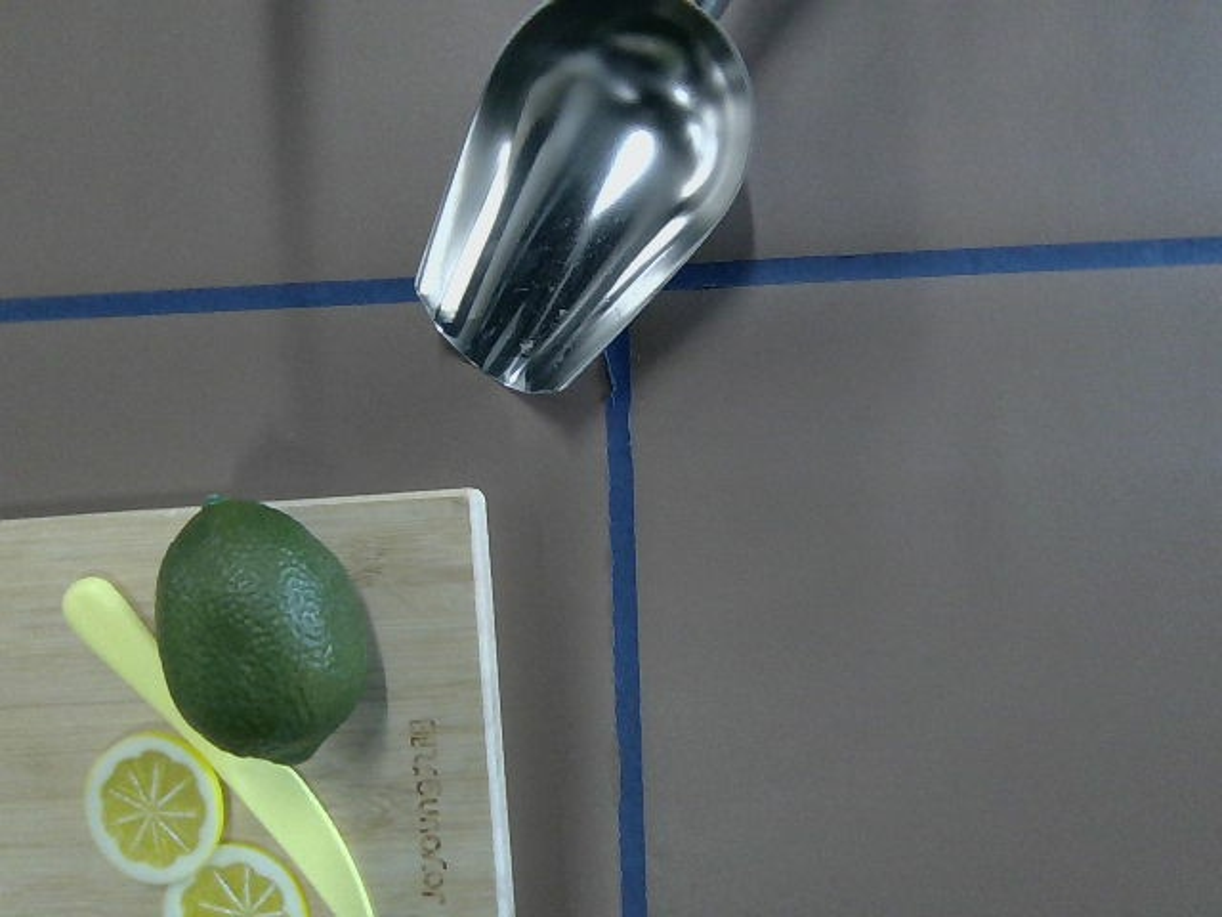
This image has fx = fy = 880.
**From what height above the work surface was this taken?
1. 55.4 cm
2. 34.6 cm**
2

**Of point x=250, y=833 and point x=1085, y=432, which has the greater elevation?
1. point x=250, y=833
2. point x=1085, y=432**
1

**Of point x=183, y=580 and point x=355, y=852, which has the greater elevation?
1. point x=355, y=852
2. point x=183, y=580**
2

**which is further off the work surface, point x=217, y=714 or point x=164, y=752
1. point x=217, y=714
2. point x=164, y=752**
1

